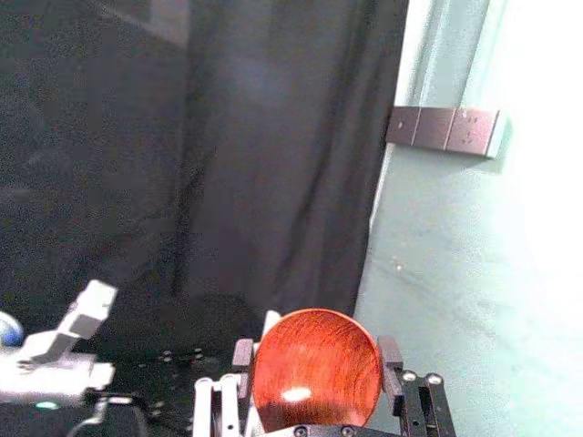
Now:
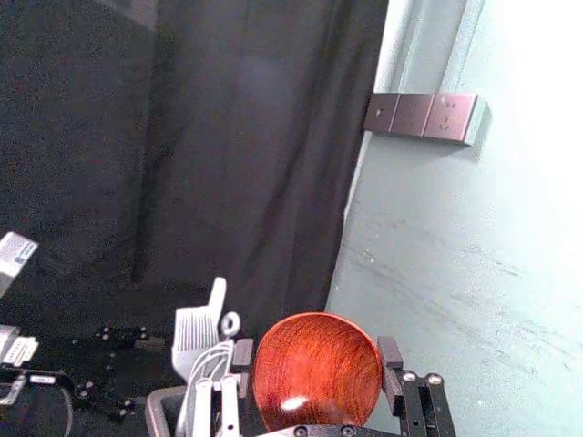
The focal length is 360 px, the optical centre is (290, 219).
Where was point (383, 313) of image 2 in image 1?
[410, 319]
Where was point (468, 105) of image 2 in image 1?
[490, 120]
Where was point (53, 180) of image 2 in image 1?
[101, 205]
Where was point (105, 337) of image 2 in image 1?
[166, 359]
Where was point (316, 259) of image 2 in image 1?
[344, 267]
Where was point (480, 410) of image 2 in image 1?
[509, 413]
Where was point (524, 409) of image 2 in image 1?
[552, 413]
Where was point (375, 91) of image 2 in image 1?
[396, 104]
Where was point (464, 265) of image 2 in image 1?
[489, 274]
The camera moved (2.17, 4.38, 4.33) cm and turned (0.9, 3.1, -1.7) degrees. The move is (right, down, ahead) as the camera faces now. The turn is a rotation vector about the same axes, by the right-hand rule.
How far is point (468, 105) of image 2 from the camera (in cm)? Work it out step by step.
In image 1: (490, 120)
Lens distortion: small
With the camera's turn undone = (490, 120) rotated by (-0.9, -3.1, 1.7) degrees = (467, 134)
Disparity in y = 134 − 105 = 29 px
Pixels from centre = 134 − 219 = -85 px
Depth = (focal length × move down − pixels from centre × move ahead) / disparity = (360 × 4.38 − (-85) × 4.33) / 29 = (1576.8 − (-368.05)) / 29 = 1944.85 / 29 = 67.1 cm
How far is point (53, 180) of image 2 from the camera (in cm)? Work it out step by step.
In image 1: (101, 205)
Lens distortion: small
With the camera's turn undone = (101, 205) rotated by (-0.9, -3.1, 1.7) degrees = (76, 204)
Disparity in y = 204 − 180 = 24 px
Pixels from centre = 204 − 219 = -15 px
Depth = (focal length × move down − pixels from centre × move ahead) / disparity = (360 × 4.38 − (-15) × 4.33) / 24 = (1576.8 − (-64.95)) / 24 = 1641.75 / 24 = 68.4 cm
